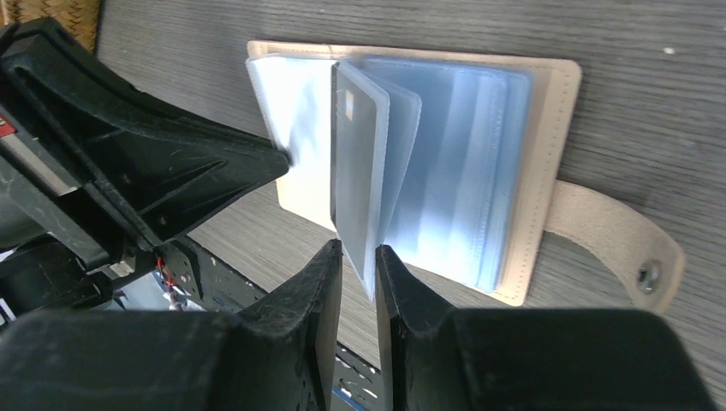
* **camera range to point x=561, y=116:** 12.4 centimetres
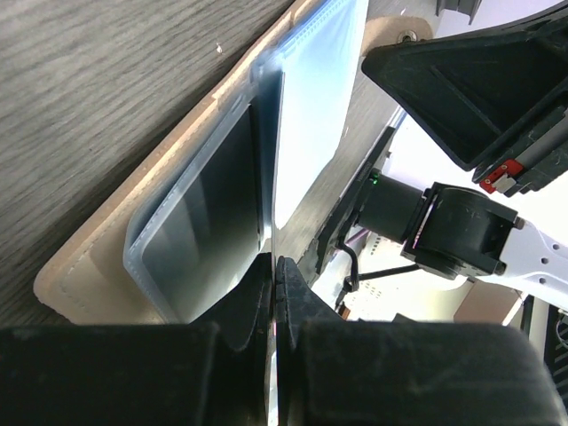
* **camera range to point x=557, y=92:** 15.7 centimetres
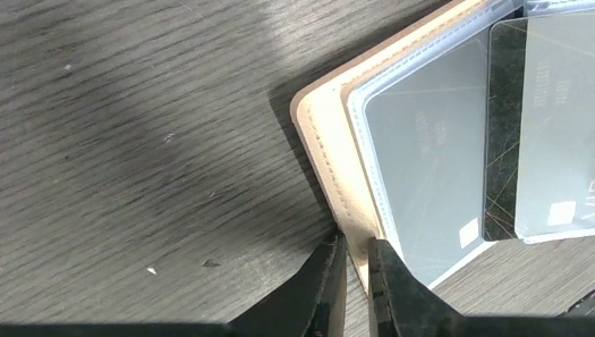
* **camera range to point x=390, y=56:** 12.0 centimetres
